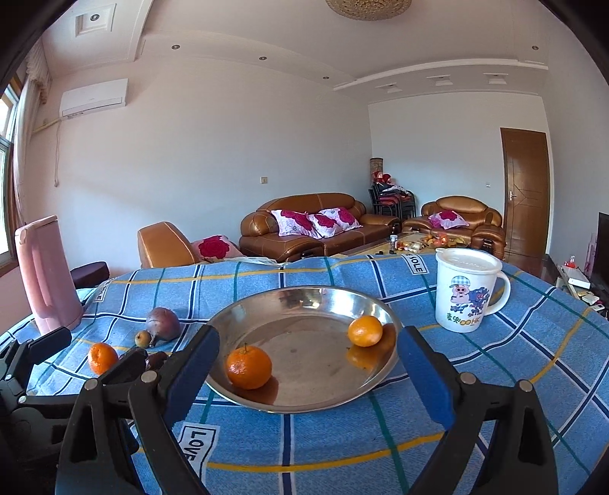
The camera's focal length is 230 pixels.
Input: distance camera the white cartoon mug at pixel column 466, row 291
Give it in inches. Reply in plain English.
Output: Looking through the camera, the white cartoon mug at pixel column 466, row 291 is about 9.4 inches away.
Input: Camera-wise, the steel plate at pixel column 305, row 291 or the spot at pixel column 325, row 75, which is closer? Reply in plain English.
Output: Between the steel plate at pixel column 305, row 291 and the spot at pixel column 325, row 75, the lens is nearest to the steel plate at pixel column 305, row 291.
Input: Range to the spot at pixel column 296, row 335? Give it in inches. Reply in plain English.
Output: The picture puts the spot at pixel column 296, row 335 at a depth of 11.9 inches.
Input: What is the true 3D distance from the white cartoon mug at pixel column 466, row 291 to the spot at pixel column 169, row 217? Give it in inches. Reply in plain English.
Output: Measured point to point, the white cartoon mug at pixel column 466, row 291 and the spot at pixel column 169, row 217 are 101.6 inches apart.
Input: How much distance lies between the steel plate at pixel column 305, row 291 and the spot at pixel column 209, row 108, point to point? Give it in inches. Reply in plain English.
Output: The Euclidean distance from the steel plate at pixel column 305, row 291 to the spot at pixel column 209, row 108 measures 111.2 inches.
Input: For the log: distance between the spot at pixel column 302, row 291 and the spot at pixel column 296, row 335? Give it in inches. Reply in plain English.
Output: Going straight from the spot at pixel column 302, row 291 to the spot at pixel column 296, row 335 covers 3.0 inches.
